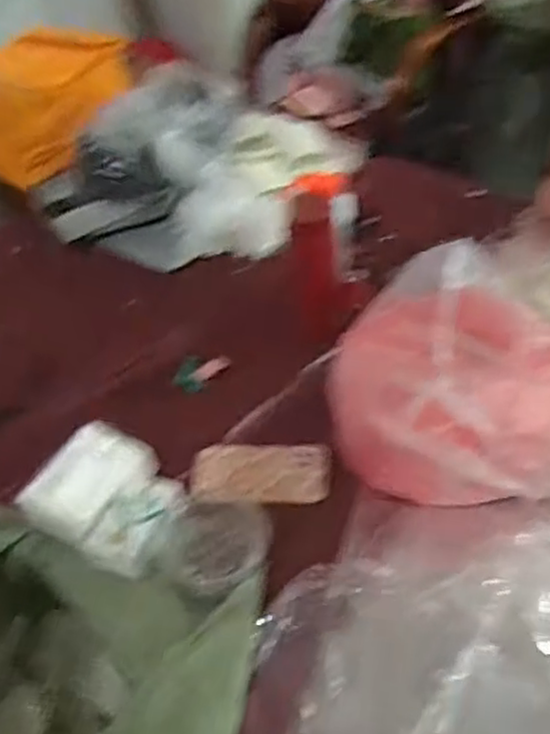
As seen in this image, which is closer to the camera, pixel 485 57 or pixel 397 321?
pixel 397 321

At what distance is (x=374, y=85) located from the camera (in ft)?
6.067

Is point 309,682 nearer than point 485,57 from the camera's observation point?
Yes

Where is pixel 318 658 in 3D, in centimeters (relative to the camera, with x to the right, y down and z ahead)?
(4.4, 29.7, 69.6)

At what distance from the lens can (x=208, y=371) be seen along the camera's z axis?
0.992 m

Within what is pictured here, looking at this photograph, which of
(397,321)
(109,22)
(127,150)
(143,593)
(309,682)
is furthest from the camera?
(109,22)

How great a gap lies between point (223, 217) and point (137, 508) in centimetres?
55.1

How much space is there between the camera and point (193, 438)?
110.5cm

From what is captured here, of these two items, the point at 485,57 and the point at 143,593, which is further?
the point at 485,57

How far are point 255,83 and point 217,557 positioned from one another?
1681 millimetres

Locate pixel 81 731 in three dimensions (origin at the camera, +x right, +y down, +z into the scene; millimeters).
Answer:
(-235, 442, 841)

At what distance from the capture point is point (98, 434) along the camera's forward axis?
0.846 meters

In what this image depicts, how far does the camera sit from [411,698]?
673mm

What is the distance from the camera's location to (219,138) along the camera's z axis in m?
1.195

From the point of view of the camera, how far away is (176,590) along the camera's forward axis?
758mm

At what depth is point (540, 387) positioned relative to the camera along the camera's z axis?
0.722 meters

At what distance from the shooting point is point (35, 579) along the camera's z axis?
33.30 inches

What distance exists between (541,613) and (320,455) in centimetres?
32.8

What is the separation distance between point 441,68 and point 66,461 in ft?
4.907

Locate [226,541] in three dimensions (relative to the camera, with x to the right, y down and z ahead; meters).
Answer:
(-0.054, 0.193, 0.769)

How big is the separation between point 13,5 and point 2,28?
67 millimetres

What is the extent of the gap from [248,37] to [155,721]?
6.075 feet

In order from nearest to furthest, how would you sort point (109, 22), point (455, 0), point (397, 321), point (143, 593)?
point (143, 593) → point (397, 321) → point (455, 0) → point (109, 22)
